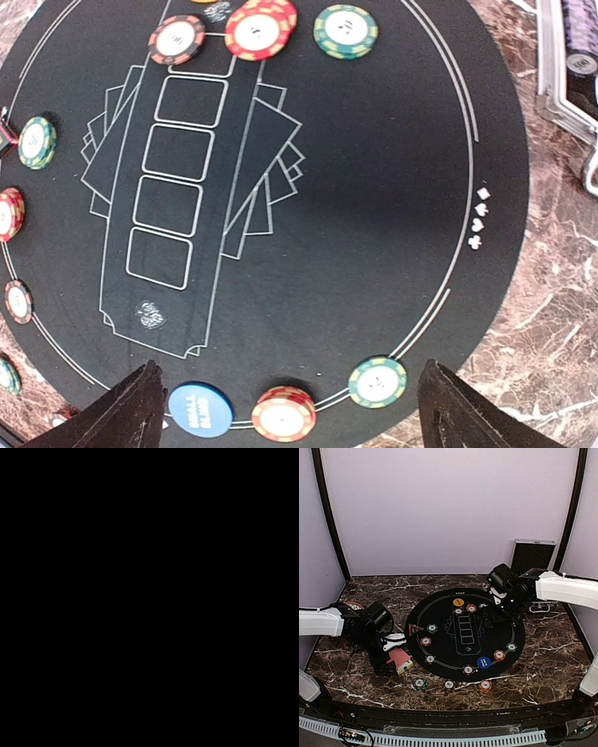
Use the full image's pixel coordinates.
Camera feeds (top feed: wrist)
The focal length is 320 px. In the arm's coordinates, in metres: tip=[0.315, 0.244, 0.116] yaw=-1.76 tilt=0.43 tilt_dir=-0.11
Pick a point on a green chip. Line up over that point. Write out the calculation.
Green chip: pixel (379, 380)
Spot straight below the gripper: (297, 305)
Error right in the picture ≈ 0.055 m
Error up in the picture ≈ -0.056 m
Picture right, in the arm's axes = (cos(yaw), sin(yaw)) = (cos(-1.76), sin(-1.76)) = (-0.188, -0.982)
Picture up, in the arm's axes = (-sin(yaw), cos(yaw)) = (0.982, -0.188)
Move = error right * picture right + error up * picture up = 0.055 * (-0.188, -0.982) + (-0.056) * (0.982, -0.188) = (-0.065, -0.043) m
New position = tip + move = (0.315, 0.244) + (-0.065, -0.043) = (0.250, 0.201) m
Length of the move = sqrt((-0.065)^2 + (-0.043)^2) = 0.078 m
Lined up already (within 0.02 m)? 0.078 >= 0.02, so no
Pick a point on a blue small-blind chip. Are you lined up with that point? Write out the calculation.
Blue small-blind chip: pixel (201, 410)
Spot straight below the gripper: (297, 305)
Error right in the picture ≈ -0.069 m
Error up in the picture ≈ -0.085 m
Picture right, in the arm's axes = (cos(yaw), sin(yaw)) = (cos(-1.76), sin(-1.76)) = (-0.188, -0.982)
Picture up, in the arm's axes = (-sin(yaw), cos(yaw)) = (0.982, -0.188)
Move = error right * picture right + error up * picture up = -0.069 * (-0.188, -0.982) + (-0.085) * (0.982, -0.188) = (-0.070, 0.084) m
New position = tip + move = (0.315, 0.244) + (-0.070, 0.084) = (0.245, 0.328) m
Length of the move = sqrt((-0.070)^2 + 0.084^2) = 0.109 m
Lined up (within 0.02 m)? 0.109 >= 0.02, so no
